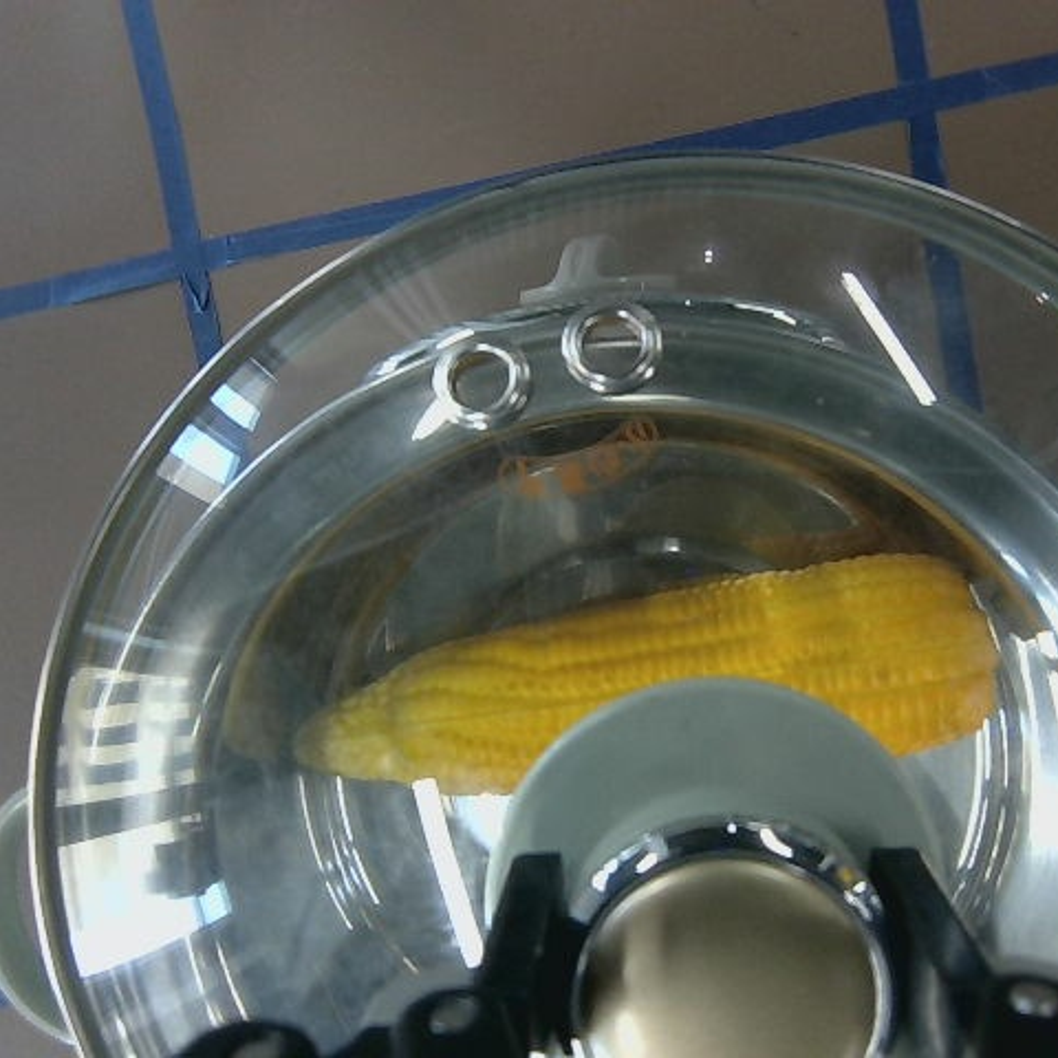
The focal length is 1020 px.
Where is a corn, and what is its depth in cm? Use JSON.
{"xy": [655, 660], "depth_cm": 24.8}
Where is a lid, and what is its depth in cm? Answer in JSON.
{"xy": [261, 728], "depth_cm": 22.9}
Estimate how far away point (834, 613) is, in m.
0.247
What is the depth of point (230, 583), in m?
0.210
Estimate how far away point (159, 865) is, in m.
0.210
